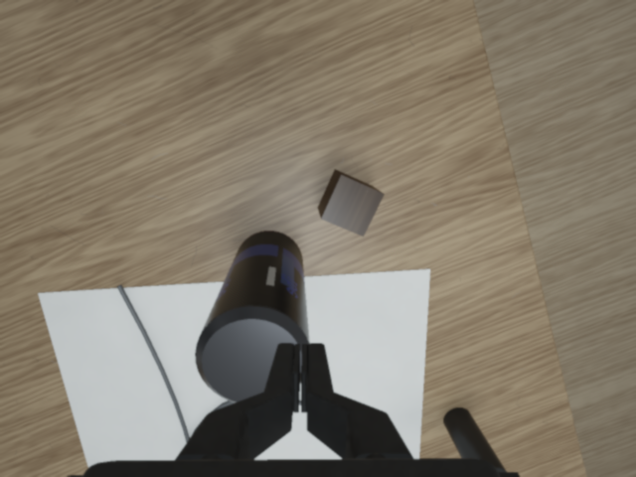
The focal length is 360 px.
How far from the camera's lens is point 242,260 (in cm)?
22.2

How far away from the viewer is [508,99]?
91.4cm

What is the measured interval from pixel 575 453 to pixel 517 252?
0.247m

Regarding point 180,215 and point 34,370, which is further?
point 34,370

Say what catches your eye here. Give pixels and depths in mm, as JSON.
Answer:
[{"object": "cylinder", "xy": [469, 437], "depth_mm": 315}, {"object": "block", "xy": [349, 203], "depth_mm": 244}, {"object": "can", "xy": [253, 316], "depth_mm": 157}]

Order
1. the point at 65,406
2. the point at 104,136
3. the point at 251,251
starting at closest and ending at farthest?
the point at 251,251
the point at 104,136
the point at 65,406

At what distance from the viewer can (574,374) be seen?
3.875 feet

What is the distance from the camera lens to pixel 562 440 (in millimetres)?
370

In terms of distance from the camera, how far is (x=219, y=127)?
10.24 inches

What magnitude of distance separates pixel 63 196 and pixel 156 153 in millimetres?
77

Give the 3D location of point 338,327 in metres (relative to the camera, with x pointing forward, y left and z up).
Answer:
(0.313, -0.018, -0.077)

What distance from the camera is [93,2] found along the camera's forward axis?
233mm

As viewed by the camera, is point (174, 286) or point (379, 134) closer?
point (379, 134)

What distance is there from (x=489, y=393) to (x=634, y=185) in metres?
1.019

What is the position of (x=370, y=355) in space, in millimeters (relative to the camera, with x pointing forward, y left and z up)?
(323, -47, -105)

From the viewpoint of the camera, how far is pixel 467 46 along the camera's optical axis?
25.6 cm

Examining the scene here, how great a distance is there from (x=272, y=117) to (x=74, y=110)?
0.137 m

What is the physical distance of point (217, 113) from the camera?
0.257 meters
